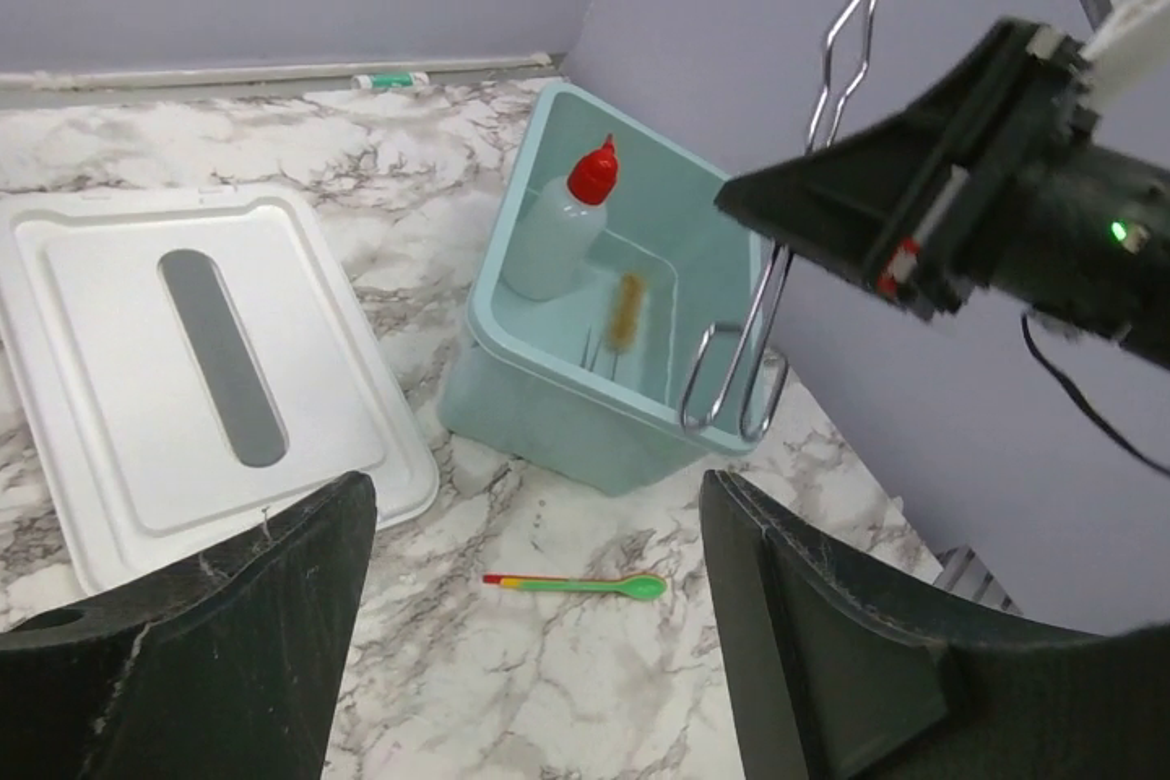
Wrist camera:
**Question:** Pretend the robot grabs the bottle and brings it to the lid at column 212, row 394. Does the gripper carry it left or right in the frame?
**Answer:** left

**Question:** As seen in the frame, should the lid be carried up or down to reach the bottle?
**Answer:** up

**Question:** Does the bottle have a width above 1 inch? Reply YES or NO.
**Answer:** YES

